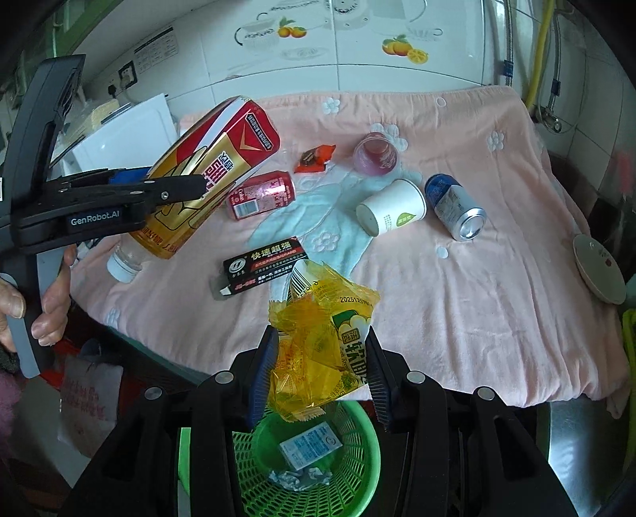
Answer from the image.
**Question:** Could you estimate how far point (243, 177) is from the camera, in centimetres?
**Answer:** 17.8 centimetres

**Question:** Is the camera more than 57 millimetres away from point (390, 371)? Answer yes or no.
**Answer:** Yes

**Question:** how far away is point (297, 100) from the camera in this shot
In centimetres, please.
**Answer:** 45.3 centimetres

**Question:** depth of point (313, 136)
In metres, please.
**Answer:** 0.501 metres

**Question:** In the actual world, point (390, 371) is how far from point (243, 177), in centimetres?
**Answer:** 16.9 centimetres

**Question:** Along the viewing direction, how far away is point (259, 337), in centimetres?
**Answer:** 25.8 centimetres

